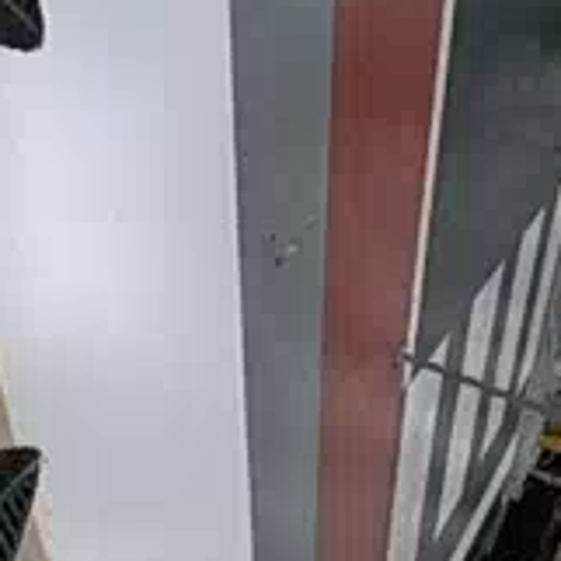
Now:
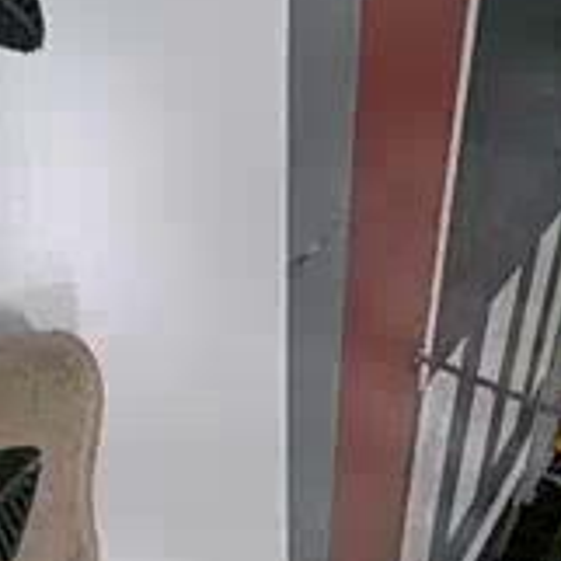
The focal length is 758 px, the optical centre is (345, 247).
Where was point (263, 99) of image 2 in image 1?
[204, 93]
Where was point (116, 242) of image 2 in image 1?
[48, 241]
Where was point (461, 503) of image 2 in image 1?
[448, 504]
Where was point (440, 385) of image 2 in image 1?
[424, 383]
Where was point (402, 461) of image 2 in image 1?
[387, 462]
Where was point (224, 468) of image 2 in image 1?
[179, 473]
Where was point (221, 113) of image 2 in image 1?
[158, 108]
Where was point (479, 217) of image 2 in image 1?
[459, 216]
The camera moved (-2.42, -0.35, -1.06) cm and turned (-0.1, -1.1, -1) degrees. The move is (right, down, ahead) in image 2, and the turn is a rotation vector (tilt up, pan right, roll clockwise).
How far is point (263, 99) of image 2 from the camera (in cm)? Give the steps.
In image 1: (204, 93)
Lens distortion: small
With the camera's turn undone = (204, 93) rotated by (0.1, 1.1, 1) degrees = (222, 90)
Disparity in x = 222 - 263 = -41 px
Pixels from centre = 222 - 345 = -123 px
Depth = (focal length × move right - pixels from centre × move ahead) / disparity = (758 × (-2.42) - (-123) × (-1.06)) / (-41) = (-1834.36 - 130.38) / (-41) = -1964.74 / (-41) = 47.9 cm
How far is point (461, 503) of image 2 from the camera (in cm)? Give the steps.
In image 1: (448, 504)
Lens distortion: small
With the camera's turn undone = (448, 504) rotated by (0.1, 1.1, 1) degrees = (458, 505)
Disparity in x = 458 - 461 = -3 px, too small to triangulate
Depth ≈ 573.7 cm
